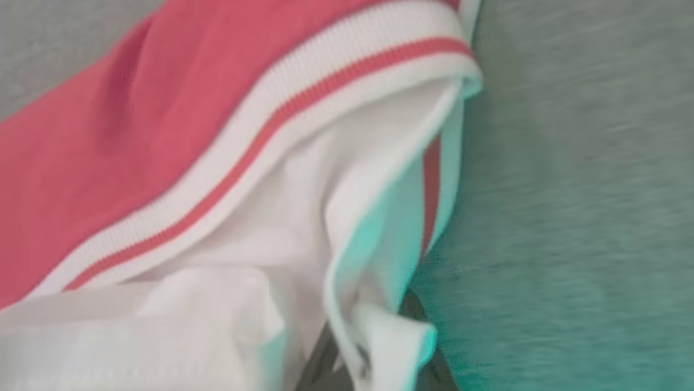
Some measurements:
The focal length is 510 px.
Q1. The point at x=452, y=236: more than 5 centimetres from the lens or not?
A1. yes

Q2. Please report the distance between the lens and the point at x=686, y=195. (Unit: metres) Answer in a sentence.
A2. In camera coordinates, the point at x=686, y=195 has a depth of 0.086 metres.

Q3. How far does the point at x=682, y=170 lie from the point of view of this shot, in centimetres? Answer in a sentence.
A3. The camera sees the point at x=682, y=170 at a depth of 8.8 centimetres.

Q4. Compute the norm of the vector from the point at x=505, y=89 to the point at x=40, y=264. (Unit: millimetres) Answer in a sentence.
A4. A straight line from the point at x=505, y=89 to the point at x=40, y=264 would be 123 millimetres long.

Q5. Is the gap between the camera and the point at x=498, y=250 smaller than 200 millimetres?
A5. yes

